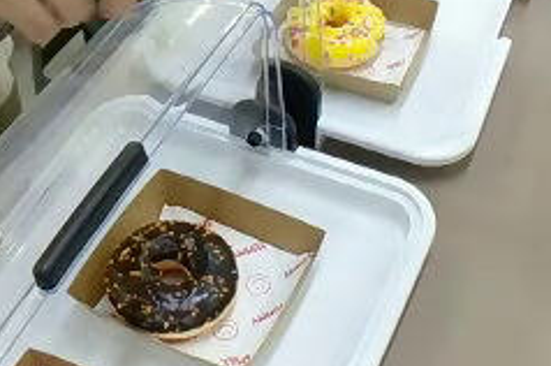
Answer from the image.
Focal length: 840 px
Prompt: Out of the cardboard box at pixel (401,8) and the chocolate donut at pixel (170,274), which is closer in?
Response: chocolate donut

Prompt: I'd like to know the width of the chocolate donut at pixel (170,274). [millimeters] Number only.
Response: 91

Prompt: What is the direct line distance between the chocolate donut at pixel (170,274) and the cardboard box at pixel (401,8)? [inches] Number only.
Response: 14.6

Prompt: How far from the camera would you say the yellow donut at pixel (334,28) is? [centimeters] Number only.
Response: 75.3

